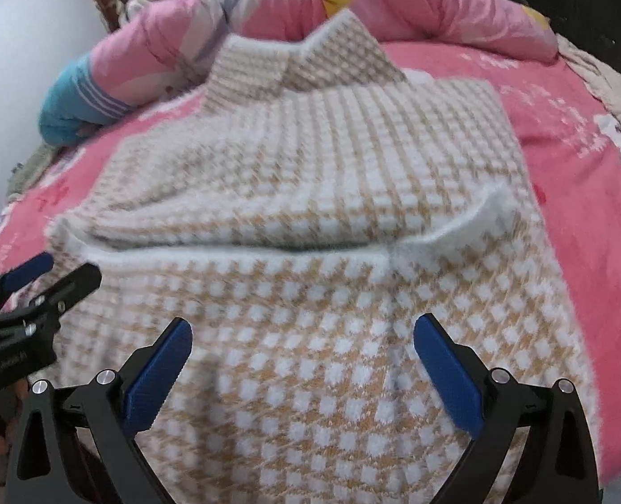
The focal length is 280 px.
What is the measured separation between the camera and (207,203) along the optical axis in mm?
157

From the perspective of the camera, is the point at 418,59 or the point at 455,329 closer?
the point at 455,329

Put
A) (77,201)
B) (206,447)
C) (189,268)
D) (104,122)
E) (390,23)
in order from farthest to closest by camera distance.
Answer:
(104,122) > (390,23) > (77,201) > (189,268) > (206,447)

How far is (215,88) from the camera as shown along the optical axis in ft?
0.919

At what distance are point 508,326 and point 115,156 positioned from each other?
385mm

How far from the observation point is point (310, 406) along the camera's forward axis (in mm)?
102

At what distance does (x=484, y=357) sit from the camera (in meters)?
0.098

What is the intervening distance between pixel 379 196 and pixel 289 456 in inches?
5.07

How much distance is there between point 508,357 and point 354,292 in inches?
3.16

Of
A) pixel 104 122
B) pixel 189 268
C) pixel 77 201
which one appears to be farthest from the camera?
pixel 104 122

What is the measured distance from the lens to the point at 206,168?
0.615ft

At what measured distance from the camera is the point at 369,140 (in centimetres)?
16.7

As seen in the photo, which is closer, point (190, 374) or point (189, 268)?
point (190, 374)

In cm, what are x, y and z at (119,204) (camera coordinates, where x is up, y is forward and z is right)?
(4.2, 20.2, -17.2)

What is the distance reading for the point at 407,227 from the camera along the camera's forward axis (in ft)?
0.412

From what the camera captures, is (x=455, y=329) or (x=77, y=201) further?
(x=77, y=201)

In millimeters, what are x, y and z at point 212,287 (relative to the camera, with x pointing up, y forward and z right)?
(-18, 133, -50)

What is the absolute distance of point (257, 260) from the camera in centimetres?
13.1

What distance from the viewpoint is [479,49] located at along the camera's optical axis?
359 mm

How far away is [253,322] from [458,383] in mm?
91

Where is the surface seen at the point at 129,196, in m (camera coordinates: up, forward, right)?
(0.049, 0.205, -0.162)

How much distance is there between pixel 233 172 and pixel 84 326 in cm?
16.0

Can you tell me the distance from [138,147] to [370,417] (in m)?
0.319
